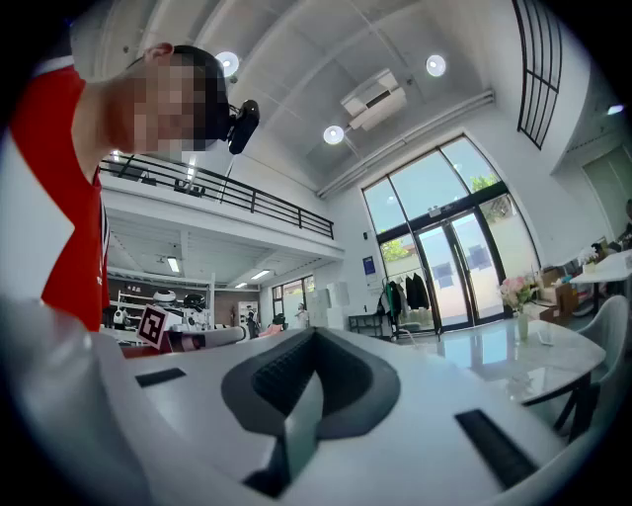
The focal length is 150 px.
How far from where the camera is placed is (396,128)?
3.439 m

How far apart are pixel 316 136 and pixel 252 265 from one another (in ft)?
14.856

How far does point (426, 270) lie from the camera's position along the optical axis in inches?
116.62

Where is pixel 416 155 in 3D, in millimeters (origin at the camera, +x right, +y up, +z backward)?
(2805, 2782, -3361)

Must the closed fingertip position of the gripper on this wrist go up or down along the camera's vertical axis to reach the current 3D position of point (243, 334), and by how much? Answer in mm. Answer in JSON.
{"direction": "down", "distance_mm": 97}

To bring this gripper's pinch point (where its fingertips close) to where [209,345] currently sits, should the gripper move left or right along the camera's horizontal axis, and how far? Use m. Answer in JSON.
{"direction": "left", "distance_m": 0.174}

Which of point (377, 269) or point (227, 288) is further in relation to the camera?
point (227, 288)

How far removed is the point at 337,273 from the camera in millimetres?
4423

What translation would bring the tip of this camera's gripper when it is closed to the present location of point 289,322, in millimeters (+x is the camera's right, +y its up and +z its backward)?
(-1174, -2864, -5716)

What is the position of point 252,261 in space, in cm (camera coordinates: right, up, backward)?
(-198.6, -26.0, -426.9)

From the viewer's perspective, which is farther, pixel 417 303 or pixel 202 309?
pixel 417 303

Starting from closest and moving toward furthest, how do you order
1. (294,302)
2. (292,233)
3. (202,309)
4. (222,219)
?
(202,309)
(222,219)
(292,233)
(294,302)

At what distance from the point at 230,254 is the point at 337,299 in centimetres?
309.4

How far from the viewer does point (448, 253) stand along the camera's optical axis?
2.717m

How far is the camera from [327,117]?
3435mm

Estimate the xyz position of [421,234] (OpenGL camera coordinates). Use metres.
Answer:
(2.534, 0.445, -3.229)

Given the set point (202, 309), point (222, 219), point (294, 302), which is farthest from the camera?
point (294, 302)

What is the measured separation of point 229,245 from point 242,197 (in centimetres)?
115.4

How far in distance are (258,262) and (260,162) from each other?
9.748 ft

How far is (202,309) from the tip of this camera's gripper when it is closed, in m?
2.354

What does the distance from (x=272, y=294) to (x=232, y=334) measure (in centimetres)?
704.2

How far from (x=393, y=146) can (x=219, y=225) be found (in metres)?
4.668

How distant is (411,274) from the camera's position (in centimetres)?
307.2

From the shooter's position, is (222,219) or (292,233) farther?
(292,233)

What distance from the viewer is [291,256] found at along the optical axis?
13.980 feet

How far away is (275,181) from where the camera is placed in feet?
13.017

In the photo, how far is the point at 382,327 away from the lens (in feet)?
10.375
